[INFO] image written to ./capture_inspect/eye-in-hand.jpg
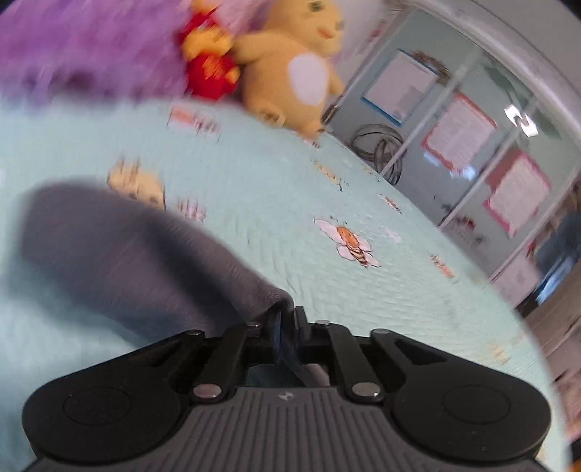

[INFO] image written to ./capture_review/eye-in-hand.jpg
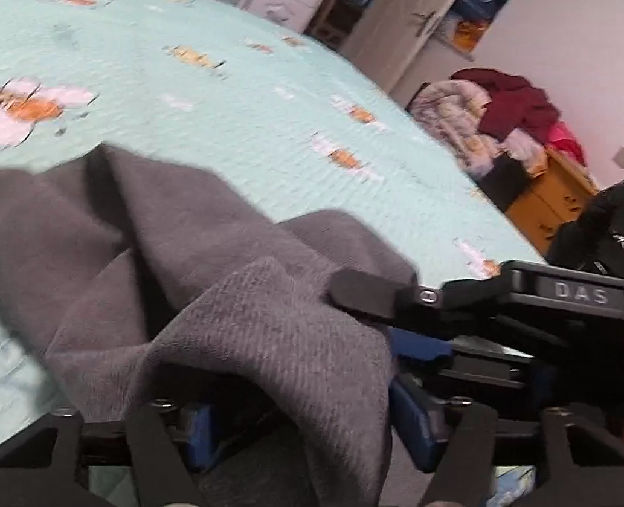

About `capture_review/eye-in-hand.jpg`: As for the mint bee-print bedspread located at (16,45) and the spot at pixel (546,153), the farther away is the spot at pixel (546,153).
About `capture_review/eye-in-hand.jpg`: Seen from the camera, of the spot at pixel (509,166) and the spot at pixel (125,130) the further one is the spot at pixel (509,166).
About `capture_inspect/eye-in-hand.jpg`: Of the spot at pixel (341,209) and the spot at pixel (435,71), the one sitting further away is the spot at pixel (435,71).
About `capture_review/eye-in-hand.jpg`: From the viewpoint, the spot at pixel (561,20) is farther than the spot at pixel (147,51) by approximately fifty-three inches.
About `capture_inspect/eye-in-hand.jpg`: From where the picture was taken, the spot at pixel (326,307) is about twelve inches away.
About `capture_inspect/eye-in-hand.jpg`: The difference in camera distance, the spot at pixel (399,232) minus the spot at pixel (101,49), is eighteen inches.
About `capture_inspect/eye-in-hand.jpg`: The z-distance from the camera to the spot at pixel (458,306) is twenty-three inches.
